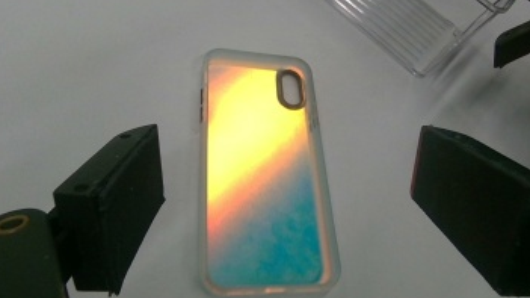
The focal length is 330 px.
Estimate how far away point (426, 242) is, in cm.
20.1
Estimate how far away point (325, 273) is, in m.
0.18
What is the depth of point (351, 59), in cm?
25.5
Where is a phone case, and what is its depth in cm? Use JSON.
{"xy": [271, 248], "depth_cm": 17.6}
